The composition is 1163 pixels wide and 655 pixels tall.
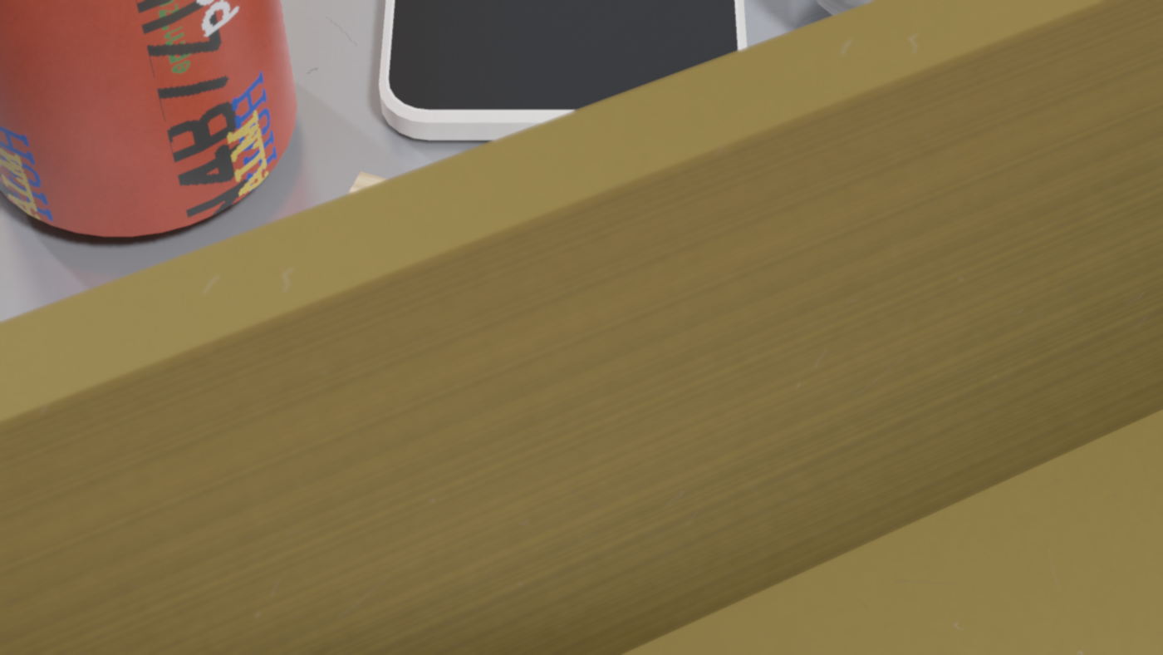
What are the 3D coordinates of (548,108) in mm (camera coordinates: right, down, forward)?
(-6, -43, 396)

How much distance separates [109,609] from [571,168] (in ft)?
0.262

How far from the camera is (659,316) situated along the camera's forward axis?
10.23 inches

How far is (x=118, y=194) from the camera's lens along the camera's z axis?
1.211ft

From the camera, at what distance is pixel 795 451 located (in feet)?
1.001

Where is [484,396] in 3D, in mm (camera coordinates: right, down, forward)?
(-12, 9, 255)

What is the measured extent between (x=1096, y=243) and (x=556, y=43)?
141mm

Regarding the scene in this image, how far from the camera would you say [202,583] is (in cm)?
25.6

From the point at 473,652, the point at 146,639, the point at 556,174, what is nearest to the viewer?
the point at 556,174

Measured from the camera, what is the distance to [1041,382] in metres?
0.327

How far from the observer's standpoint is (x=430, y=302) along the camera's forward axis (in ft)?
0.771

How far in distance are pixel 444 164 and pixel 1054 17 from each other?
0.259 feet

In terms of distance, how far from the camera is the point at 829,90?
0.244 metres

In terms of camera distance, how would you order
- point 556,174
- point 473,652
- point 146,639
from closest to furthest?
point 556,174 → point 146,639 → point 473,652

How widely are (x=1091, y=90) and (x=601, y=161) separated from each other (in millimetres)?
73

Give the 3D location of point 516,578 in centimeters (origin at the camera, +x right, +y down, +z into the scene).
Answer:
(-0.9, 3.7, 29.4)

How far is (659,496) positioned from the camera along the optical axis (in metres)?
0.295

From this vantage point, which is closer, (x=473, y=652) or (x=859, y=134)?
(x=859, y=134)

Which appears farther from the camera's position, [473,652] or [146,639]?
[473,652]

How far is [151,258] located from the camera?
38.3cm

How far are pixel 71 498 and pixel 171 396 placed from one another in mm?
18

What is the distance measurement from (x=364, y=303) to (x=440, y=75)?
17.8cm
